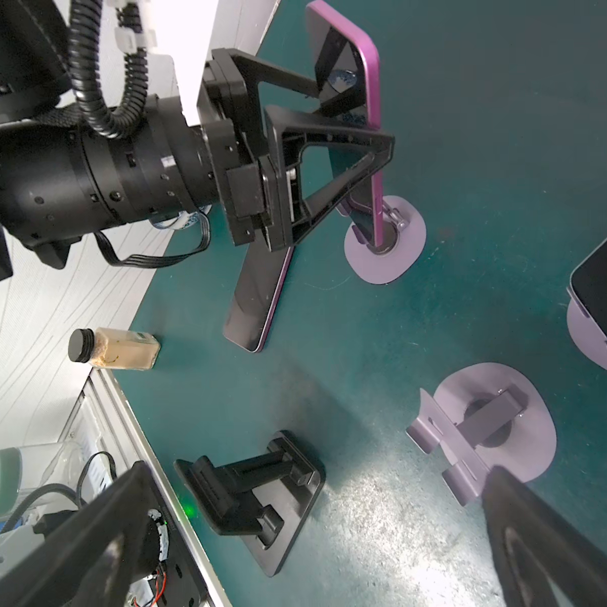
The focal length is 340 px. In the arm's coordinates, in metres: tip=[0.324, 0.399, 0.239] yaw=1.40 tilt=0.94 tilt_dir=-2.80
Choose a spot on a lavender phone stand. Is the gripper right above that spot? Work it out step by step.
Lavender phone stand: at (485, 416)
Spot straight below the gripper: (468, 442)
Gap right in the picture ≈ 0.020 m
Gap up in the picture ≈ 0.019 m
Picture right, in the arm's axes = (cos(yaw), sin(yaw)) = (cos(1.40), sin(1.40)) = (0.170, 0.985)
Picture up, in the arm's axes = (-sin(yaw), cos(yaw)) = (-0.985, 0.170)
Move = gap right * picture right + gap up * picture up = 0.020 * (0.170, 0.985) + 0.019 * (-0.985, 0.170) = (-0.015, 0.023) m
Target = tip + move = (0.324, 0.399) + (-0.015, 0.023) = (0.309, 0.422) m
Length of the move = sqrt((-0.015)^2 + 0.023^2) = 0.027 m
Lined up (within 0.02 m)? 0.027 >= 0.02, so no
